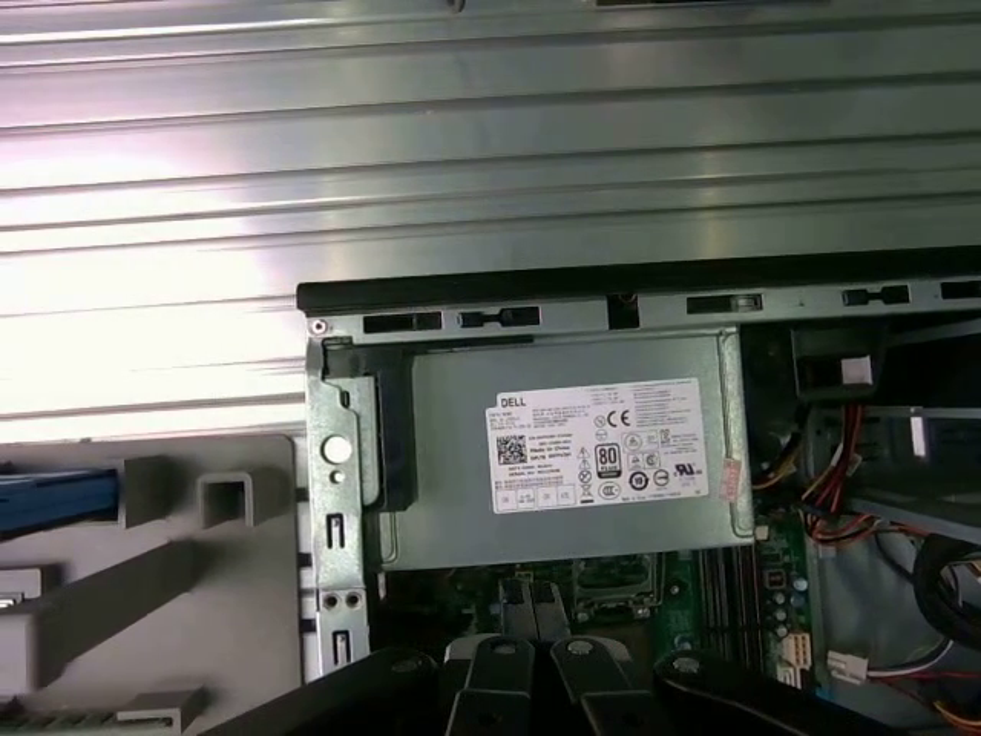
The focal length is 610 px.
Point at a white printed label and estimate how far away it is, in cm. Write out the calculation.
Pixel: (621, 443)
Edge pixels: (489, 454), (703, 436)
Apparent span = √((703 - 489)² + (454 - 436)²) = 215 px
True span ≈ 7.7 cm
Distance = focal length · true span / apparent span = 610 · 7.7 / 215 = 21.8 cm
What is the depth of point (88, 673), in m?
0.355
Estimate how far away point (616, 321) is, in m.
0.210
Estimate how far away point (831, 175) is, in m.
0.386
